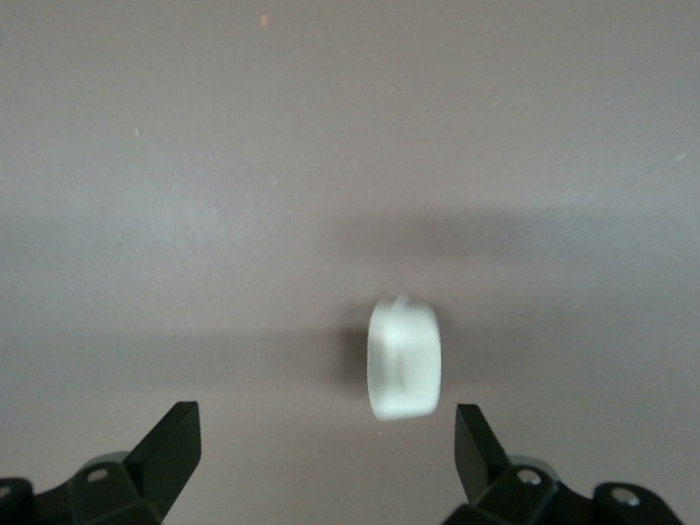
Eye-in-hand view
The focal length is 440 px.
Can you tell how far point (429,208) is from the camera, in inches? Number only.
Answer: 10.6
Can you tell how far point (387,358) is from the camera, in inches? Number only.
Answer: 9.8
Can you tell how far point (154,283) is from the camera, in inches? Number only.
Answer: 10.6
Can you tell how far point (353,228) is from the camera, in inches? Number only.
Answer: 10.6
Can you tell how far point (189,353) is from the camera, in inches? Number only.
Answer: 10.8
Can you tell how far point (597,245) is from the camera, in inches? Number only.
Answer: 10.7
